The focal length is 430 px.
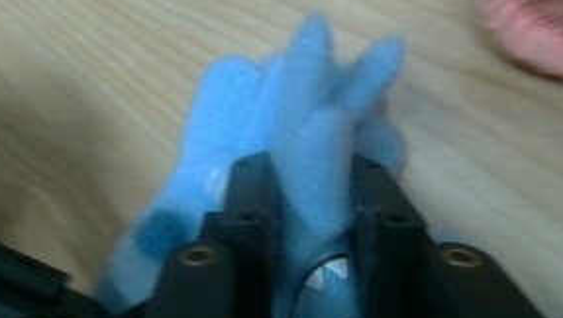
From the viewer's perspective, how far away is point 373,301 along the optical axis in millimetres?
71

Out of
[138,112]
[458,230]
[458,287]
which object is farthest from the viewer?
[138,112]

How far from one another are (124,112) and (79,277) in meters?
0.057

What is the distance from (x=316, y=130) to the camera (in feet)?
0.255

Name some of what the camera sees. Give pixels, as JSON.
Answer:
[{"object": "glove", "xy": [293, 105]}]

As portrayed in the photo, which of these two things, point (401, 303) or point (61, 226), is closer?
point (401, 303)

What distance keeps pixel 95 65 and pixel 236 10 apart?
58 millimetres

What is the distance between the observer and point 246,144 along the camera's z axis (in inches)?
3.79

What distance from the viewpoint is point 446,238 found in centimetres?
10.5

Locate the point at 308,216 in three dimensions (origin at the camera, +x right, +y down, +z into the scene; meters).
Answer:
(0.005, 0.010, 0.076)

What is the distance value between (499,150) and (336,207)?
60mm

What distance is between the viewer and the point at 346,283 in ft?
0.240

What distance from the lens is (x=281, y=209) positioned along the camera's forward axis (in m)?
0.080

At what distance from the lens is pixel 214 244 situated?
69mm

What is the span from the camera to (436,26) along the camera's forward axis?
134 millimetres

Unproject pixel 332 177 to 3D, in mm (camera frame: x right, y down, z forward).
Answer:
(9, 3, 76)

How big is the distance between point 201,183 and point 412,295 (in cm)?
5.0

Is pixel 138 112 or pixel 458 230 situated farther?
pixel 138 112
